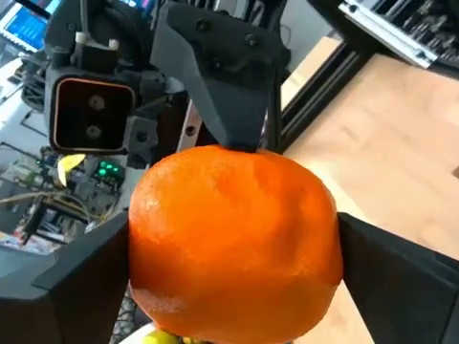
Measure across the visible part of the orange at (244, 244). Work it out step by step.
Actual span ≈ 6.4 cm
Edge pixels: (128, 244), (339, 244)
Apparent span = 339 − 128 = 211 px
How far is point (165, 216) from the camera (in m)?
0.087
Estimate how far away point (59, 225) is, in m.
4.482
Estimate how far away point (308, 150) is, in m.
0.518
